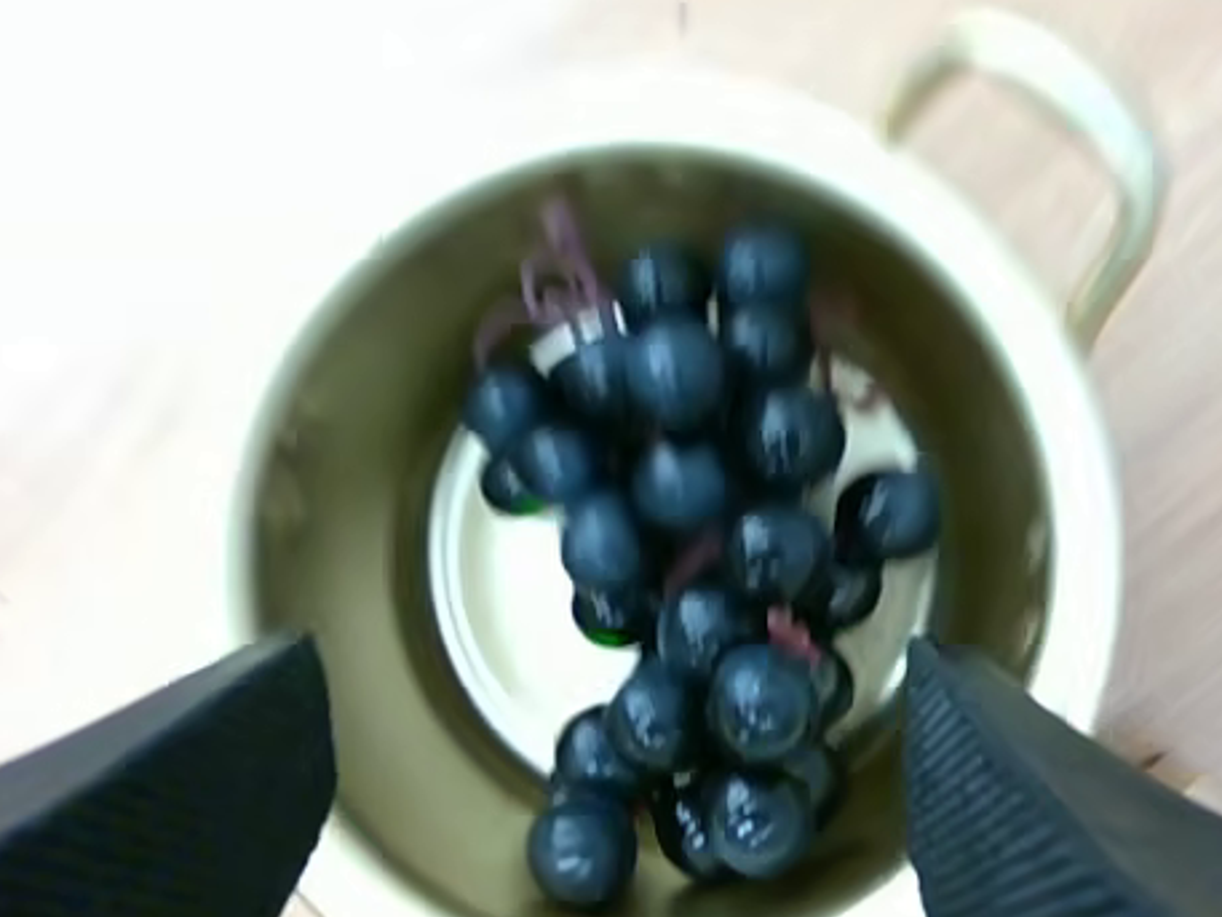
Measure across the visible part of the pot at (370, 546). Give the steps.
Physical span ≈ 15.5 cm
Opposite edges: (233, 519), (1119, 519)
Apparent span = 1119 − 233 = 886 px
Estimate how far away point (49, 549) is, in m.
0.266
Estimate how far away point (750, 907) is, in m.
0.178
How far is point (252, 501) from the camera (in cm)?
19.1
